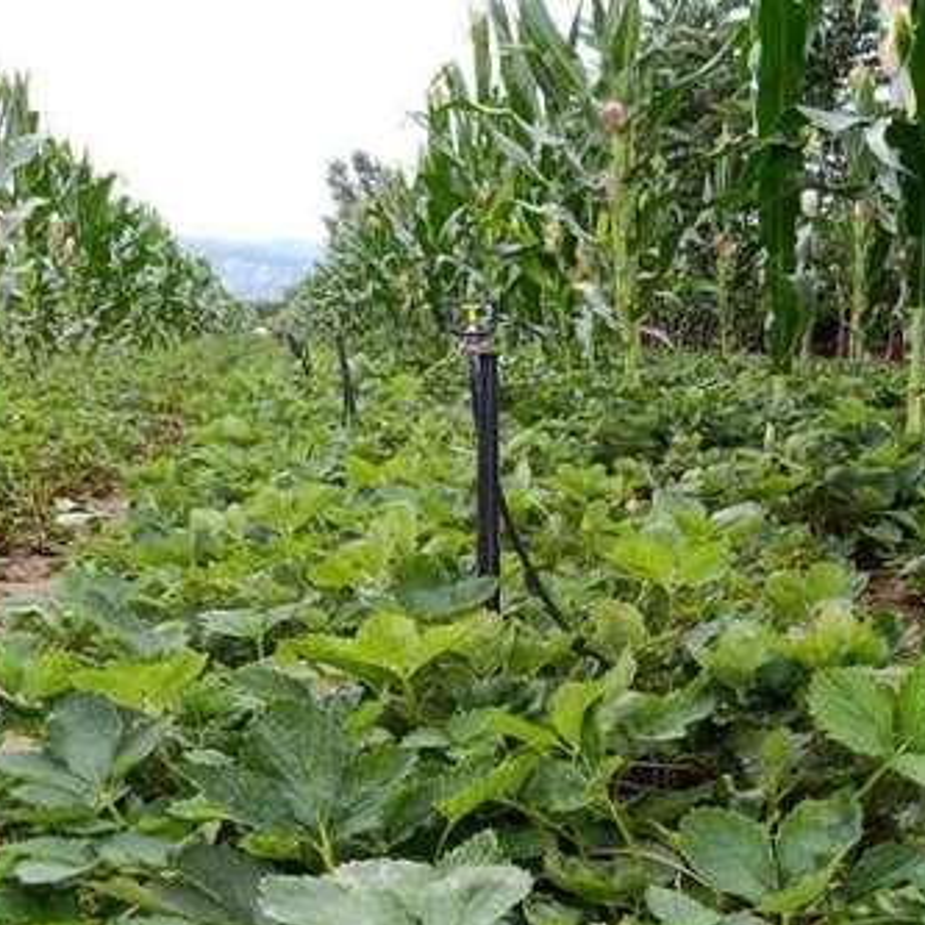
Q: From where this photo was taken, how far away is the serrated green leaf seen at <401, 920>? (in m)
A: 1.08 meters.
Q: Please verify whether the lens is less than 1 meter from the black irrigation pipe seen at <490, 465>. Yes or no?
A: No.
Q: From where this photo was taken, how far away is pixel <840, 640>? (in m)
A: 1.43 meters.
